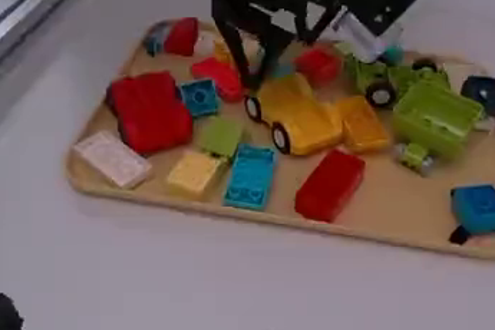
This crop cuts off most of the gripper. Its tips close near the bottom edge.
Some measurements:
The left/right displacement of the tray located at (385, 240) relative to the tool tip is 7.4 cm to the right.
To be level with the tray located at (385, 240), the gripper must still advance 27.9 cm.
